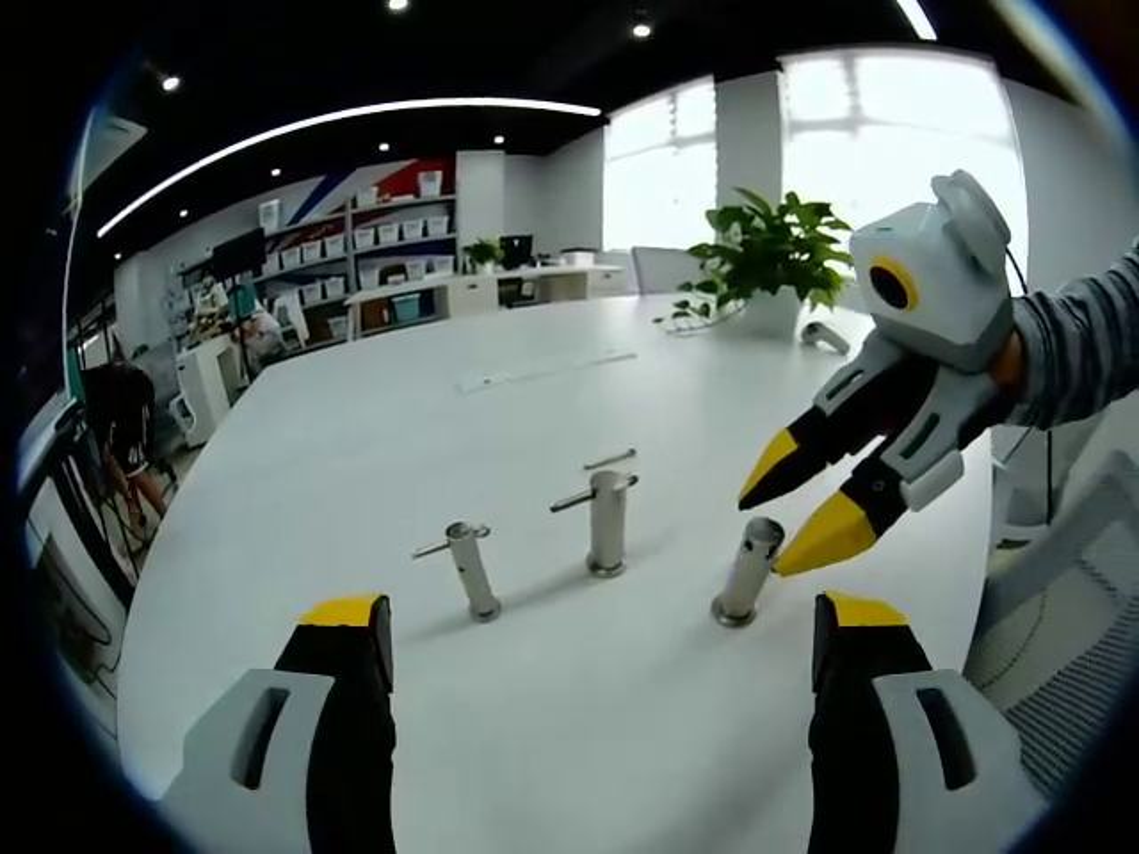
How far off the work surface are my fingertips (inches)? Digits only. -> 2.8
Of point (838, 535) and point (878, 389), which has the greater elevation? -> point (878, 389)
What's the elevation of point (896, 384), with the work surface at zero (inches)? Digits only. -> 5.2
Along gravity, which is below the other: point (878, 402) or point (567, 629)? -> point (567, 629)
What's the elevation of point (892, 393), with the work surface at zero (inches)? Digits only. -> 5.0
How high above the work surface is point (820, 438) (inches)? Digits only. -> 3.7
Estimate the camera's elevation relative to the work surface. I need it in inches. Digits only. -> 7.0
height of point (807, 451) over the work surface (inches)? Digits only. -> 3.5
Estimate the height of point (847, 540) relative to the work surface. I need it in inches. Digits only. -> 3.0
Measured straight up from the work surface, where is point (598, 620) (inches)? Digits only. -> 0.0
